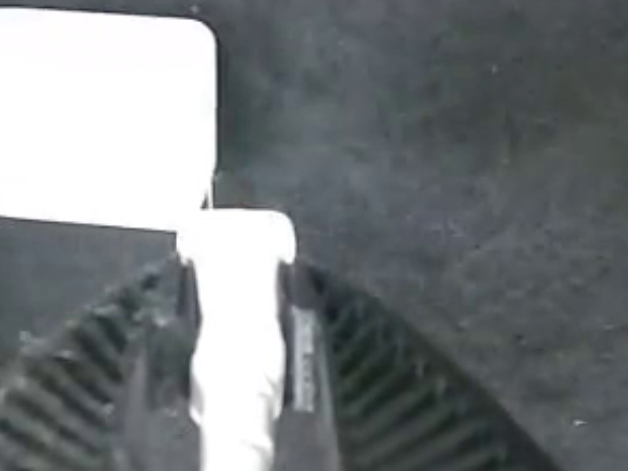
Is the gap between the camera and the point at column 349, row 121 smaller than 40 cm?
Yep.
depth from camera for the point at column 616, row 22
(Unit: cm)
Approximately 15.0 cm.
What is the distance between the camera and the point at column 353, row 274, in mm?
Approximately 180 mm.
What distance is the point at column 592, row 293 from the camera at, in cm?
Approximately 18.0 cm.
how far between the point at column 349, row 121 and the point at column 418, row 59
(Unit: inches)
Approximately 0.6 in.
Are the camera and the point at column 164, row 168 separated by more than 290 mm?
Nope.
